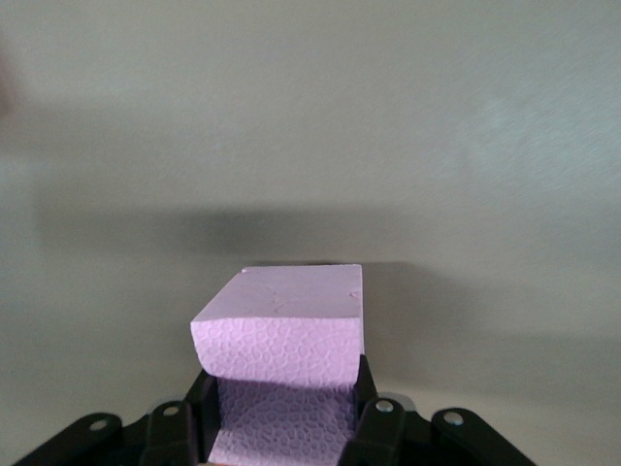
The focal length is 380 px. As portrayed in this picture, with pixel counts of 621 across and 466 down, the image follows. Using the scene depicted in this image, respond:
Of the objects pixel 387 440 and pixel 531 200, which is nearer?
pixel 387 440

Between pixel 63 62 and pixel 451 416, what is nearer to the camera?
pixel 451 416

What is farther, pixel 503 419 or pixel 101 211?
pixel 101 211

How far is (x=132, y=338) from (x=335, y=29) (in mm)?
237

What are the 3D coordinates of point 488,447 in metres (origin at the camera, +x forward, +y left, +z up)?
(0.094, -0.044, -0.054)

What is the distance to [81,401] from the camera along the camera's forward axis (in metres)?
0.278

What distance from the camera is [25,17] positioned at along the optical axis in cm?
24.9

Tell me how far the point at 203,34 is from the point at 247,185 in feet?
0.308

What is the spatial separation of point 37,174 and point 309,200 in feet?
0.651

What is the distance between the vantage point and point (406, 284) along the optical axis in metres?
0.213

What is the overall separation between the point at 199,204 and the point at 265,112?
70 millimetres

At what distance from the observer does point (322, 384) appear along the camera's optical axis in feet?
0.412

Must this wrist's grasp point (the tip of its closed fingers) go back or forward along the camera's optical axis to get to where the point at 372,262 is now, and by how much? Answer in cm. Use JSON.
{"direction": "forward", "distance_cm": 5.2}

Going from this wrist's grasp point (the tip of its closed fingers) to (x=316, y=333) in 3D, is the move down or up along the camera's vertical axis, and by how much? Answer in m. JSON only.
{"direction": "up", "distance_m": 0.027}

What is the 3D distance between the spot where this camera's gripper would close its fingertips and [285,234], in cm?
8.6

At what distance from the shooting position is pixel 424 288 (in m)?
0.211

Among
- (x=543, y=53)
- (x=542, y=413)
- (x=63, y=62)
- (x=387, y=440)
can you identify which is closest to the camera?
(x=387, y=440)

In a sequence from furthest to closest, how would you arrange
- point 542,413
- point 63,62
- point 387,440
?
point 63,62, point 542,413, point 387,440

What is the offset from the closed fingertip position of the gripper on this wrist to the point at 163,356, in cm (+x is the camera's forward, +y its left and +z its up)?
(9.3, 9.2, -2.4)

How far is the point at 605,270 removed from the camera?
0.189 meters

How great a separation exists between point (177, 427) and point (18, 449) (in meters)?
0.300

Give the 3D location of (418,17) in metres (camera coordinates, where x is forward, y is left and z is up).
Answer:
(0.195, -0.055, 0.113)

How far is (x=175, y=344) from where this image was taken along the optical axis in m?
0.253

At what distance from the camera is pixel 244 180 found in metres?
0.228

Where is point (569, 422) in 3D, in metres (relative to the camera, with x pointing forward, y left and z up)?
(0.201, -0.139, -0.102)

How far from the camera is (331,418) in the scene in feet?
0.418

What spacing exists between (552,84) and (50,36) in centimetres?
30.4
